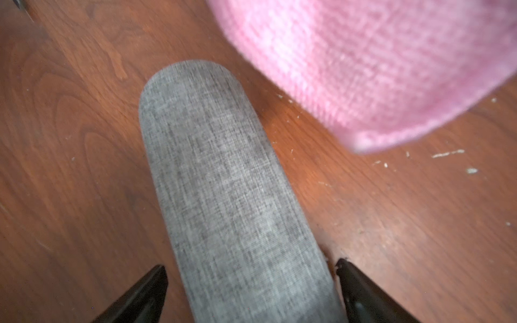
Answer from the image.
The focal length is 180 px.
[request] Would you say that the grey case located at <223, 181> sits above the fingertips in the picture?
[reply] yes
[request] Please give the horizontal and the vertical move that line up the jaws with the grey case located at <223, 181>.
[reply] left by 1.5 cm; up by 4.4 cm
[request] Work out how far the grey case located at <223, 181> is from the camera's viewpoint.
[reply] 8.3 cm
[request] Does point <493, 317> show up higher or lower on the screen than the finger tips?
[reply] lower
